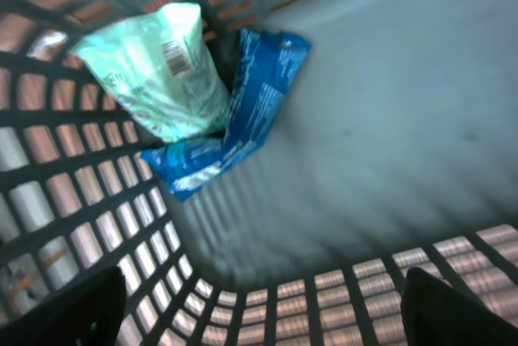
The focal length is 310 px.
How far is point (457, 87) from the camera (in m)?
0.262
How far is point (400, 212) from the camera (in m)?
0.284
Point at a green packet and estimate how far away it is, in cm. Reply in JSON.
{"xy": [147, 58], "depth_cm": 19.9}
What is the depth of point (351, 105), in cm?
27.4
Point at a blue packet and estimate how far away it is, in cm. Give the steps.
Pixel: (189, 161)
Edges: (168, 189), (294, 34)
Size in pixels = sqrt((294 - 168)^2 + (189 - 34)^2) = 200 px
Physical size: about 16.8 cm
Depth = focal length * physical size / size in pixels = 310 * 16.8 / 200 = 26.0 cm
